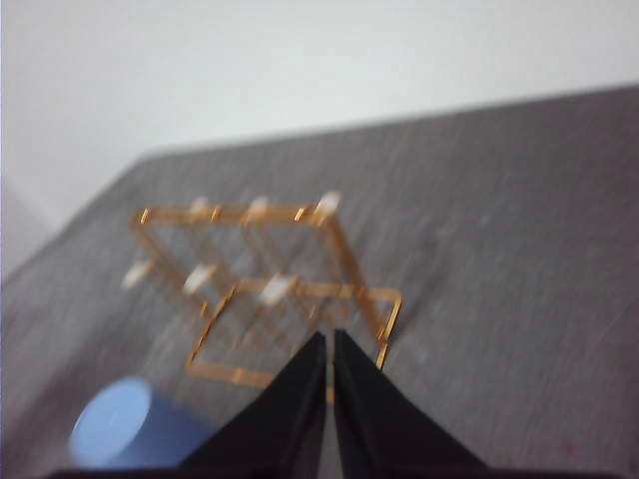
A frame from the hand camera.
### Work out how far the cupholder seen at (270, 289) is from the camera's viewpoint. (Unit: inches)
12.1 inches.

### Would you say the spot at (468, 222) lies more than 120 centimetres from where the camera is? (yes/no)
No.

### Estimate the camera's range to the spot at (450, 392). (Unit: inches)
15.0 inches.

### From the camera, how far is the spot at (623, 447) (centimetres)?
30.8 centimetres.

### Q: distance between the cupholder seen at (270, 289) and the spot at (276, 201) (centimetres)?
41.7 centimetres.

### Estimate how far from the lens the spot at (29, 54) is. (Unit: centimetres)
99.7 centimetres.

